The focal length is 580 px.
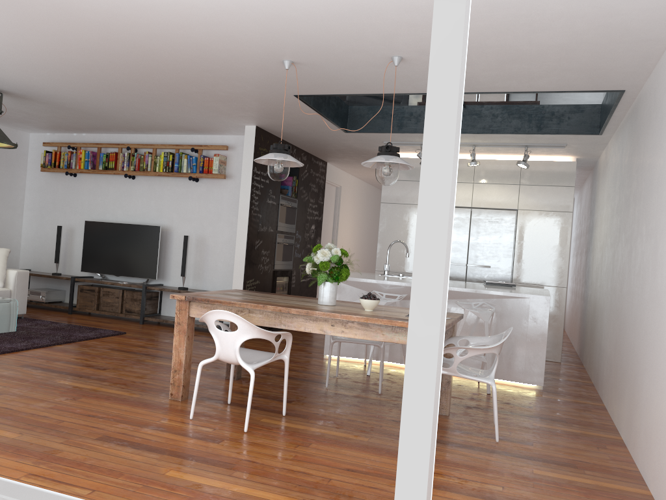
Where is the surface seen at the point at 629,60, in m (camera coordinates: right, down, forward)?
(1.92, -1.23, 3.74)

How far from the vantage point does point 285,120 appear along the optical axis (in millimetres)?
6326

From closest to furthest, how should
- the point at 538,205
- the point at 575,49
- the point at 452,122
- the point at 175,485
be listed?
the point at 452,122 < the point at 175,485 < the point at 575,49 < the point at 538,205

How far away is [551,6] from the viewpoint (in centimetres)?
306

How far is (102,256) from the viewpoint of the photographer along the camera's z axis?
7798mm

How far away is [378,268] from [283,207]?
150 centimetres

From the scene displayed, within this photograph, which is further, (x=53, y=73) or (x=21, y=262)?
(x=21, y=262)

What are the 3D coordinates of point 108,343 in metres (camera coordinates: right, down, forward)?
(-2.29, 0.95, 5.90)

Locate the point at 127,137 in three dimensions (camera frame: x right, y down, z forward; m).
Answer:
(-2.84, -1.55, 7.96)

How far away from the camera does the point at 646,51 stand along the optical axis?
356 cm

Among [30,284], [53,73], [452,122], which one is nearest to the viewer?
[452,122]

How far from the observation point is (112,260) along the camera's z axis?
305 inches

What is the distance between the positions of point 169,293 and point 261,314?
420 centimetres

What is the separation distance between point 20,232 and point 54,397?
18.2ft

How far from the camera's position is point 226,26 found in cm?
371

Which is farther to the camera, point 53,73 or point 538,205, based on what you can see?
point 538,205

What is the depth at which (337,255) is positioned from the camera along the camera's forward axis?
4047mm

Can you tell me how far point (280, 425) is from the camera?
3636 mm

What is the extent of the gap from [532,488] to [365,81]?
3179 millimetres

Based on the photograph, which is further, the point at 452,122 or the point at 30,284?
the point at 30,284

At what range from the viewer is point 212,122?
6.74m

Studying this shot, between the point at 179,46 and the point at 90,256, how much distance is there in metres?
4.57

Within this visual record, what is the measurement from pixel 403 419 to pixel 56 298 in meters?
7.66
